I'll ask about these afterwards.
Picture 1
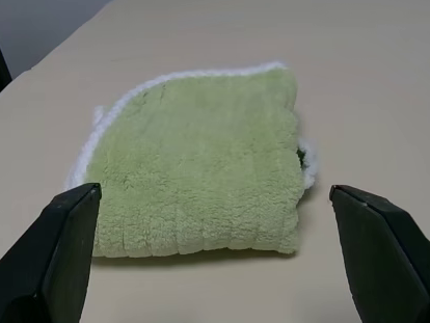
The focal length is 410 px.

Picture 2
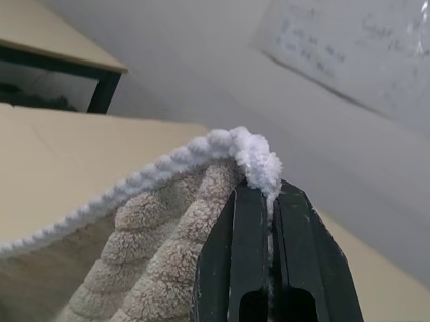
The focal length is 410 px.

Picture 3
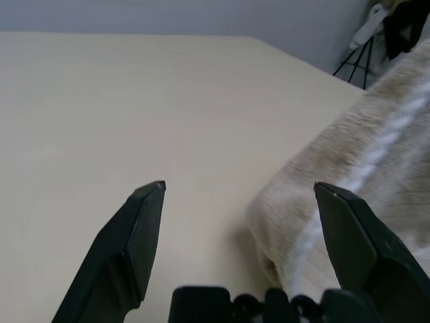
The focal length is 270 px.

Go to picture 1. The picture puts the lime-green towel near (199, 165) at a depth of 0.205 meters.
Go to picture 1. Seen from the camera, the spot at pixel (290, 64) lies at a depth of 0.411 meters.
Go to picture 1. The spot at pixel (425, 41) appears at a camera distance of 0.409 meters.
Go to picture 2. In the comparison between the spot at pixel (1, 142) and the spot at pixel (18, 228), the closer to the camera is the spot at pixel (18, 228).
